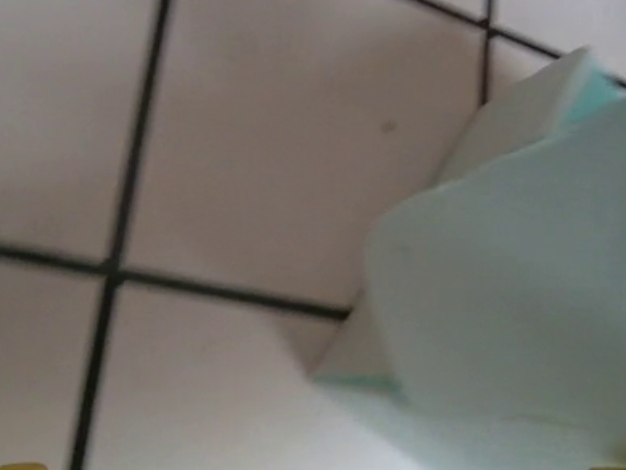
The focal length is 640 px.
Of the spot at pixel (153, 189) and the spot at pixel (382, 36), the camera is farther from the spot at pixel (382, 36).
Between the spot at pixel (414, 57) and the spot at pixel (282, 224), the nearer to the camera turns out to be the spot at pixel (282, 224).
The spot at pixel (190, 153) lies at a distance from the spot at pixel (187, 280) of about 32 millimetres.
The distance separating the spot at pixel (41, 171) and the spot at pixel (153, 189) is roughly 25 millimetres.
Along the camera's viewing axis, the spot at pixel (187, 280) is 151 millimetres out.
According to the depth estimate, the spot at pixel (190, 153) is 158 millimetres from the camera.
